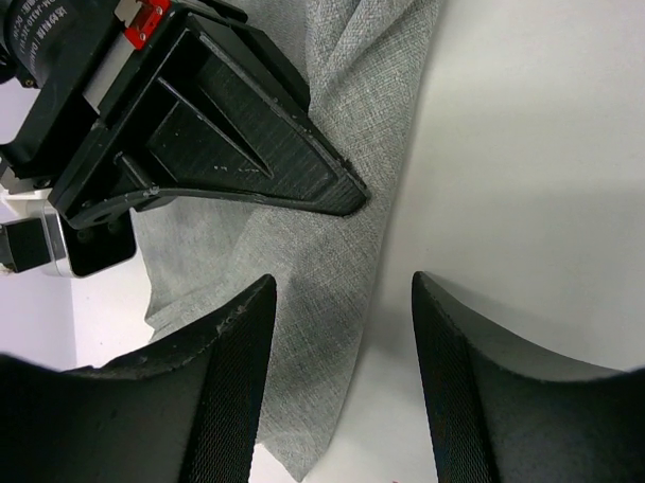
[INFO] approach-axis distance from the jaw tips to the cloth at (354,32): 0.065 meters
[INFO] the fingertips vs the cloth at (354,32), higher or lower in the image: lower
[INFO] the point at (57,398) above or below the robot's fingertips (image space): below
